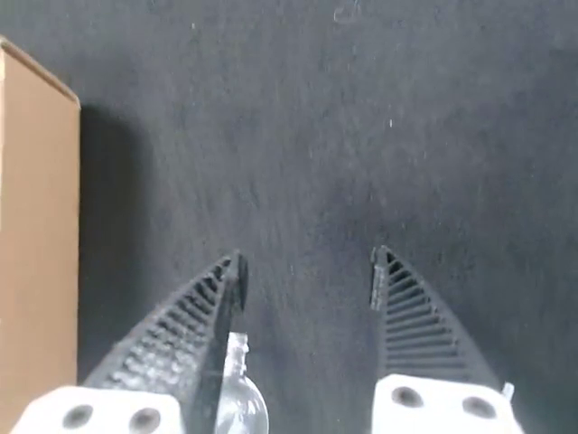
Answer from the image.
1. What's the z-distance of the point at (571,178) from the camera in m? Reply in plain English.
Somewhere near 0.165 meters.
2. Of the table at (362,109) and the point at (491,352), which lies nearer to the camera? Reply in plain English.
I'd say the point at (491,352).
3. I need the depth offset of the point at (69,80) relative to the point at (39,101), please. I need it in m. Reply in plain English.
It's 0.045 meters deeper.
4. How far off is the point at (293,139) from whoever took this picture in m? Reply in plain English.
0.185 meters from the camera.
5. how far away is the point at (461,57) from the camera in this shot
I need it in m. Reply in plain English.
That's 0.180 meters.
